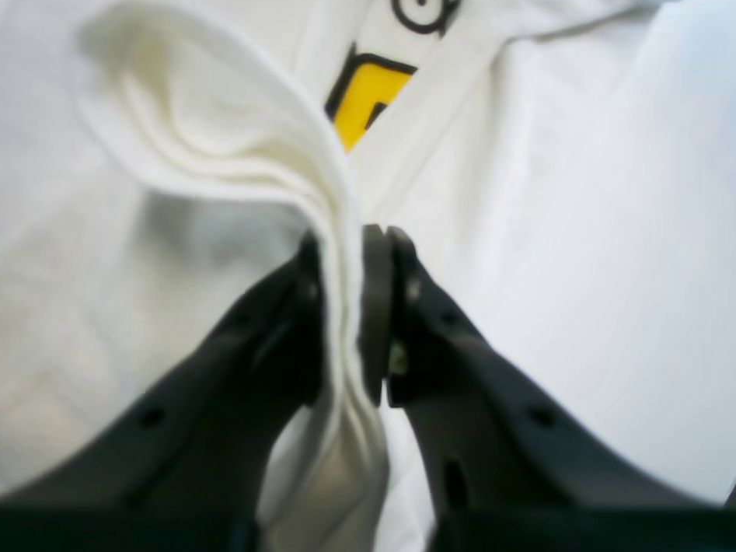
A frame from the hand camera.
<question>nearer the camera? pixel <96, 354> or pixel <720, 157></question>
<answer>Pixel <96, 354>.</answer>
